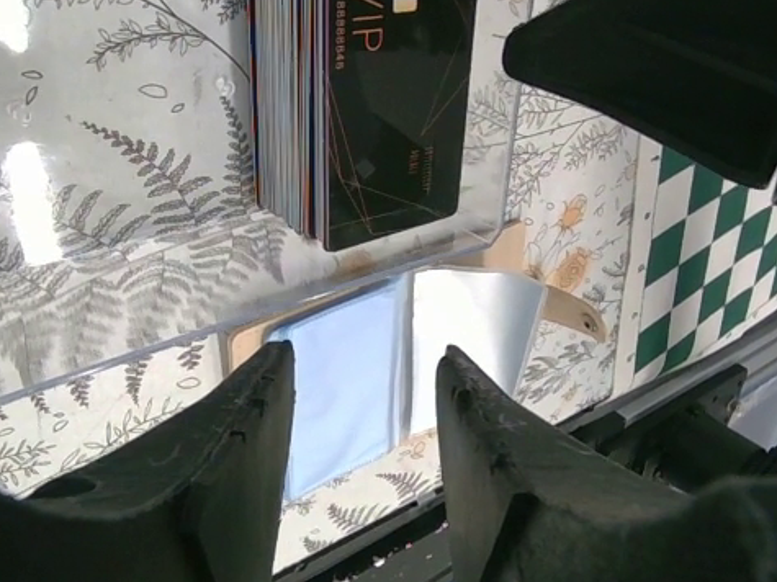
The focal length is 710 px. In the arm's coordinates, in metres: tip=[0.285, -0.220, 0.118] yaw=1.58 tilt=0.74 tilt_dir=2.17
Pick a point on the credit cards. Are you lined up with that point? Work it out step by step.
Credit cards: at (395, 97)
Spot straight below the gripper: (160, 200)
Error right in the picture ~ 0.055 m
Error up in the picture ~ 0.034 m
Picture right, in the arm's axes = (cos(yaw), sin(yaw)) = (cos(1.58), sin(1.58)) = (-0.009, 1.000)
Picture up, in the arm's axes = (-sin(yaw), cos(yaw)) = (-1.000, -0.009)
Move = error right * picture right + error up * picture up = 0.055 * (-0.009, 1.000) + 0.034 * (-1.000, -0.009) = (-0.034, 0.055) m
Target = tip + move = (0.285, -0.220) + (-0.034, 0.055) = (0.251, -0.165) m
Length of the move = sqrt((-0.034)**2 + 0.055**2) = 0.065 m
Lined up (within 0.02 m)? 0.065 >= 0.02, so no
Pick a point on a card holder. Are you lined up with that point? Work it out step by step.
Card holder: at (345, 375)
Spot straight below the gripper: (160, 200)
Error right in the picture ~ 0.069 m
Error up in the picture ~ -0.098 m
Picture right, in the arm's axes = (cos(yaw), sin(yaw)) = (cos(1.58), sin(1.58)) = (-0.009, 1.000)
Picture up, in the arm's axes = (-sin(yaw), cos(yaw)) = (-1.000, -0.009)
Move = error right * picture right + error up * picture up = 0.069 * (-0.009, 1.000) + (-0.098) * (-1.000, -0.009) = (0.097, 0.070) m
Target = tip + move = (0.285, -0.220) + (0.097, 0.070) = (0.382, -0.150) m
Length of the move = sqrt(0.097**2 + 0.070**2) = 0.120 m
Lined up (within 0.02 m)? 0.120 >= 0.02, so no
